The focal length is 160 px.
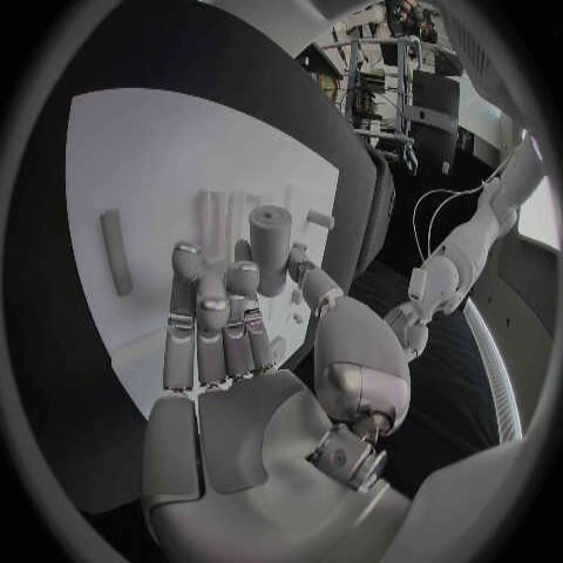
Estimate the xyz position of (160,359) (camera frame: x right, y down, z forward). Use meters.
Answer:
(-0.121, 0.066, 0.130)

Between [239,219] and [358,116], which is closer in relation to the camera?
[239,219]

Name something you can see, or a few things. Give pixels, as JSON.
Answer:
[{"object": "loose peg", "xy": [115, 249]}, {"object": "grey cylinder", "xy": [272, 246]}]

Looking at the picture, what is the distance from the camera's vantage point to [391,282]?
2.456 m

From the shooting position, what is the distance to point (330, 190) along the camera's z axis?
28.3cm

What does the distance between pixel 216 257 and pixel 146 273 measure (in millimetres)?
69

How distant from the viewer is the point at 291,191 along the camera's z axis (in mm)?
199

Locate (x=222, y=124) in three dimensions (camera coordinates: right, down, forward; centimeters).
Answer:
(-4.8, -11.0, 11.0)

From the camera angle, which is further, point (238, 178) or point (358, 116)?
point (358, 116)

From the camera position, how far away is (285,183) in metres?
0.190

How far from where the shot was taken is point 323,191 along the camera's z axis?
264 mm

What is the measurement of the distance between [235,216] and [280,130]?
105mm

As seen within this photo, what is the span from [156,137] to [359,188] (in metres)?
0.510

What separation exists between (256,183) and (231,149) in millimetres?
41

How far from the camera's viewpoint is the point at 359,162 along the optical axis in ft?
1.206

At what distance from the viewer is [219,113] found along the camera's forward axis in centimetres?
10.3

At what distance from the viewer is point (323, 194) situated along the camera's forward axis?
0.267 meters

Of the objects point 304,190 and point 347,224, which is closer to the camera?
point 304,190
